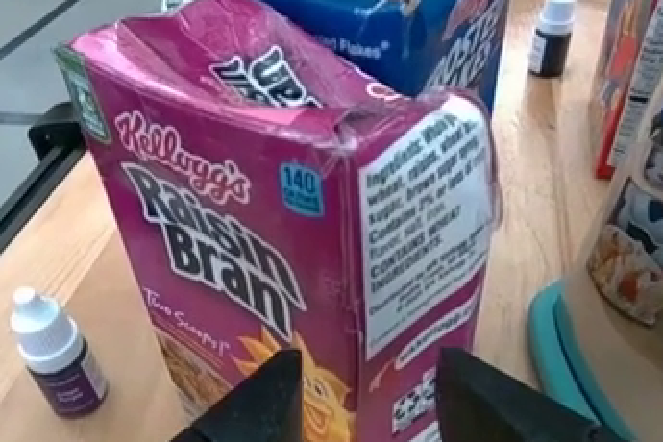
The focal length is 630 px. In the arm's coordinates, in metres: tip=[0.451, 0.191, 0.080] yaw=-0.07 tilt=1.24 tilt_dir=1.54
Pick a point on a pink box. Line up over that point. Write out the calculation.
Pink box: pixel (304, 264)
Where the gripper would land: (366, 371)
Error right in the image ~ -0.009 m
Error up in the image ~ 0.005 m
Image right, in the arm's axes = (cos(yaw), sin(yaw)) = (cos(-0.07), sin(-0.07)) = (0.998, -0.070)
Image up, in the arm's axes = (-sin(yaw), cos(yaw)) = (0.070, 0.998)
Move = error right * image right + error up * image up = -0.009 * (0.998, -0.070) + 0.005 * (0.070, 0.998) = (-0.009, 0.006) m
Target = tip + move = (0.451, 0.191) + (-0.009, 0.006) = (0.442, 0.197) m
Length of the move = sqrt((-0.009)**2 + 0.006**2) = 0.011 m
Already lined up (within 0.02 m)? 0.011 < 0.02, so yes
